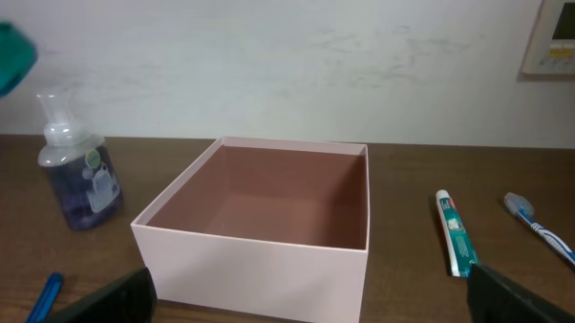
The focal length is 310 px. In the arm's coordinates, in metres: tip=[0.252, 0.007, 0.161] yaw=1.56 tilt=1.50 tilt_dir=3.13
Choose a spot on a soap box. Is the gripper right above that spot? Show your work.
Soap box: pixel (251, 257)
Spot straight below the gripper: below the image
Error right in the image ≈ -0.041 m
Error up in the image ≈ 0.111 m
Image right, in the arm's axes = (cos(yaw), sin(yaw)) = (cos(1.56), sin(1.56)) = (0.011, 1.000)
Image up, in the arm's axes = (-sin(yaw), cos(yaw)) = (-1.000, 0.011)
Move = error right × image right + error up × image up = -0.041 × (0.011, 1.000) + 0.111 × (-1.000, 0.011) = (-0.111, -0.040) m
Goal = tip + move = (0.252, 0.007) + (-0.111, -0.040) = (0.141, -0.033) m
Distance to move = √((-0.111)² + (-0.040)²) = 0.118 m
Lined up (within 0.02 m)? 0.118 ≥ 0.02, so no
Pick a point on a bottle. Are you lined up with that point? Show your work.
Bottle: pixel (73, 157)
Spot straight below the gripper: below the image
Error right in the image ≈ -0.270 m
Error up in the image ≈ 0.251 m
Image right, in the arm's axes = (cos(yaw), sin(yaw)) = (cos(1.56), sin(1.56)) = (0.011, 1.000)
Image up, in the arm's axes = (-sin(yaw), cos(yaw)) = (-1.000, 0.011)
Move = error right × image right + error up × image up = -0.270 × (0.011, 1.000) + 0.251 × (-1.000, 0.011) = (-0.254, -0.267) m
Goal = tip + move = (0.252, 0.007) + (-0.254, -0.267) = (-0.002, -0.260) m
Distance to move = √((-0.254)² + (-0.267)²) = 0.369 m
Lined up (within 0.02 m)? 0.369 ≥ 0.02, so no
